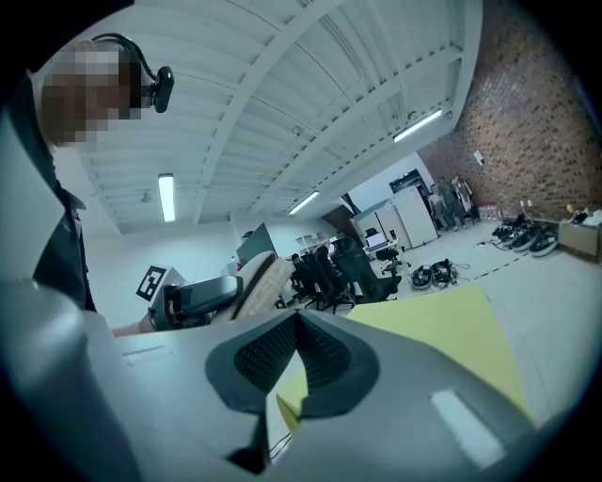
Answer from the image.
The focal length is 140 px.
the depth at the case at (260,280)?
About 17 centimetres
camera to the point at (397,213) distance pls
About 395 centimetres
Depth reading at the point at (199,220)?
About 306 centimetres
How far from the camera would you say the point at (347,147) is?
About 273 centimetres
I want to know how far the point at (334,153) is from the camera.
About 284 centimetres
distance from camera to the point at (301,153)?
About 242 centimetres
